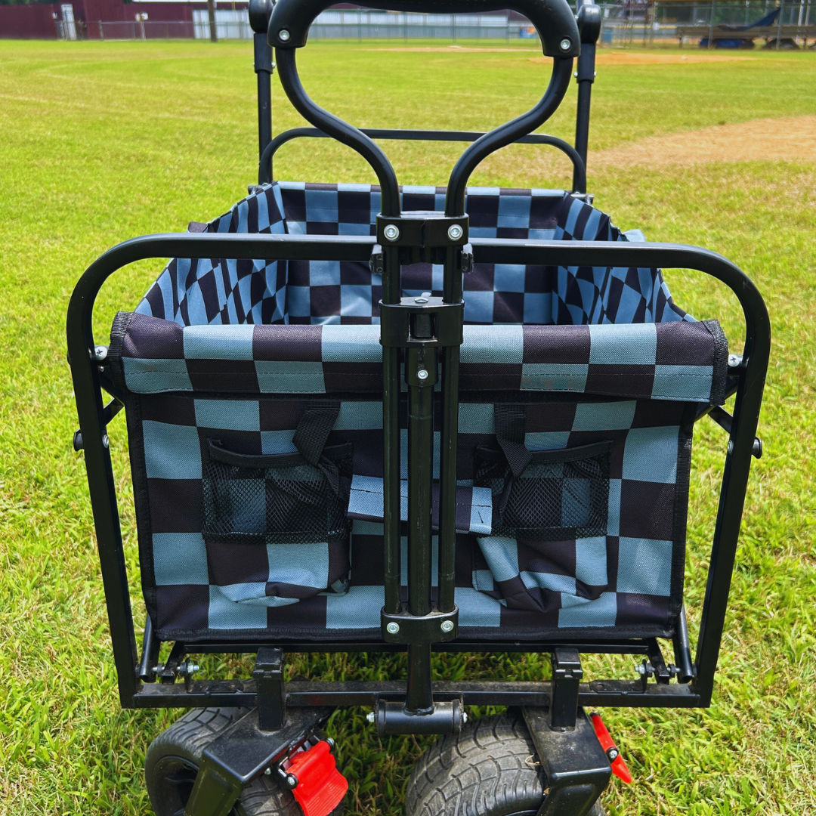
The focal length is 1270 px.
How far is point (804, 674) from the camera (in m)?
1.353
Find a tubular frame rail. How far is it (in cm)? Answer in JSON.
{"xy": [419, 137], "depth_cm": 167.1}
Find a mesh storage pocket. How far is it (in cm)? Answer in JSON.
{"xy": [276, 521], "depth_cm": 100.1}
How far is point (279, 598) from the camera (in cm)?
101.3
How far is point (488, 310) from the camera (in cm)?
177.1
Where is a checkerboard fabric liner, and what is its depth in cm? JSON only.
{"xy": [324, 360], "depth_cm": 93.3}
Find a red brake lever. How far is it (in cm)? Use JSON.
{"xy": [610, 749], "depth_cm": 104.1}
